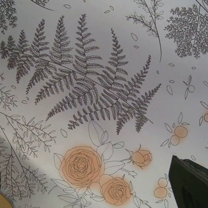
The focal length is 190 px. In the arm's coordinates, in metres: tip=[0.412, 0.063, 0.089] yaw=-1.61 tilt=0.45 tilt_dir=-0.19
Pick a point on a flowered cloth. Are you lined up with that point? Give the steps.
Flowered cloth: at (95, 86)
Spot straight below the gripper: (83, 142)
Error right in the picture: about 0.012 m
Error up in the picture: about 0.052 m
Picture right, in the arm's axes = (cos(yaw), sin(yaw)) = (cos(-1.61), sin(-1.61)) = (-0.039, -0.999)
Picture up, in the arm's axes = (-sin(yaw), cos(yaw)) = (0.999, -0.039)
Move = error right * picture right + error up * picture up = 0.012 * (-0.039, -0.999) + 0.052 * (0.999, -0.039) = (0.051, -0.014) m
Goal = tip + move = (0.412, 0.063) + (0.051, -0.014) = (0.463, 0.049) m
Distance to move = sqrt(0.051^2 + (-0.014)^2) = 0.053 m
Lined up (within 0.02 m)? 0.053 >= 0.02, so no
